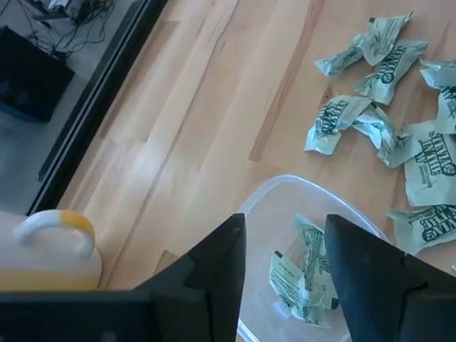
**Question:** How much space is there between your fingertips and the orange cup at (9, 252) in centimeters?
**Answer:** About 20.9 cm.

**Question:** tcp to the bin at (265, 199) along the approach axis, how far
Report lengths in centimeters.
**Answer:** About 12.0 cm.

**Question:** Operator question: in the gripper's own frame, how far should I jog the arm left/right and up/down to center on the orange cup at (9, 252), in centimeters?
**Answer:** Left: 18.1 cm and down: 6.7 cm.

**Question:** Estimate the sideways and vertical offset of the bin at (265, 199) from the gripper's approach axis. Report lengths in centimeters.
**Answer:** Left: 0.5 cm and down: 4.4 cm.

